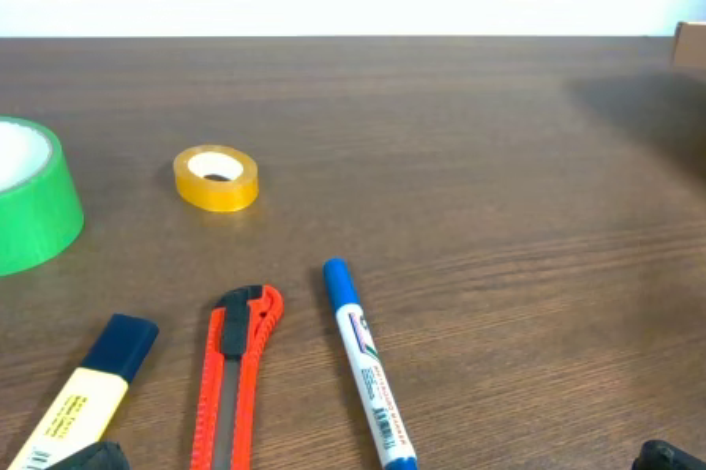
Which side of the frame should the arm head for if it wants to avoid the yellow tape roll: left or right? Answer: Right
Suppose another picture is butted against this photo's left edge. Is the yellow tape roll nearer that shared border than the opposite edge? Answer: Yes
